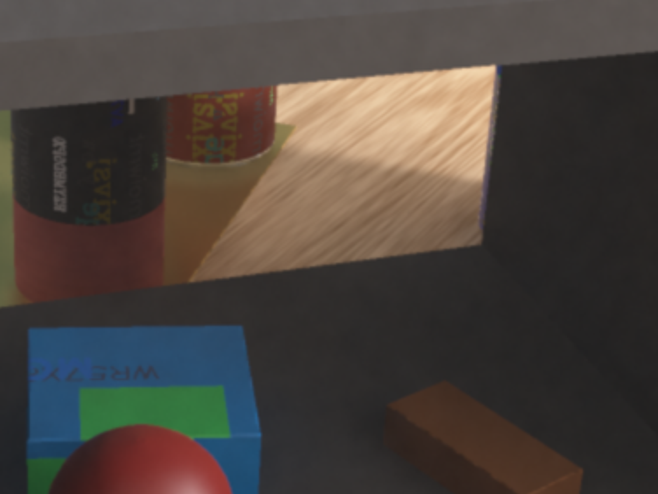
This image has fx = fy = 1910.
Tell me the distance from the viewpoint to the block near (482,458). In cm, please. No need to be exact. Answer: approx. 63 cm
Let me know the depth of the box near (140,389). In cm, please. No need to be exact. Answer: approx. 64 cm
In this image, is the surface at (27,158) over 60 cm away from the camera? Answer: yes
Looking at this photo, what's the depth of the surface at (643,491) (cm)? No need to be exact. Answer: approx. 65 cm
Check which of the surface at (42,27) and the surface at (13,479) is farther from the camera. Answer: the surface at (13,479)
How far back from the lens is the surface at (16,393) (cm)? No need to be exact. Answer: approx. 68 cm
